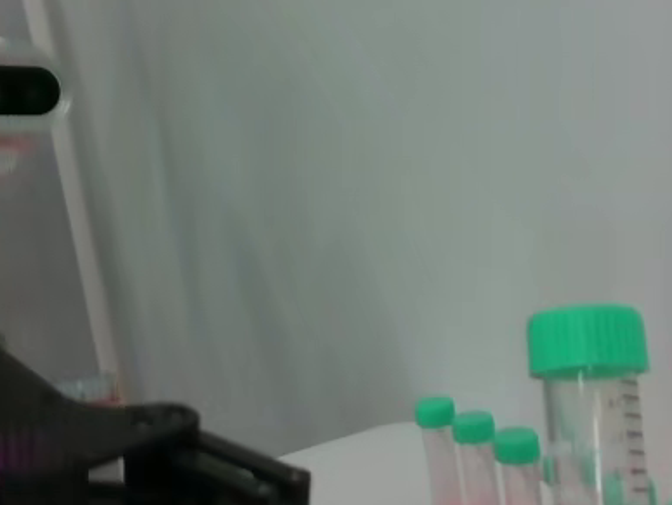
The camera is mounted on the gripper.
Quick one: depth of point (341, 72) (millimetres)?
863mm

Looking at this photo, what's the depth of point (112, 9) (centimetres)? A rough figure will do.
134cm

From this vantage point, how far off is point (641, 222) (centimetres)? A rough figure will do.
61cm

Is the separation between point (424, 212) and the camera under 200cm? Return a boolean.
true

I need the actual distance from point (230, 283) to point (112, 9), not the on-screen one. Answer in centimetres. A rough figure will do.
42cm

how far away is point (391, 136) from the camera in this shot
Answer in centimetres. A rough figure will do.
82cm

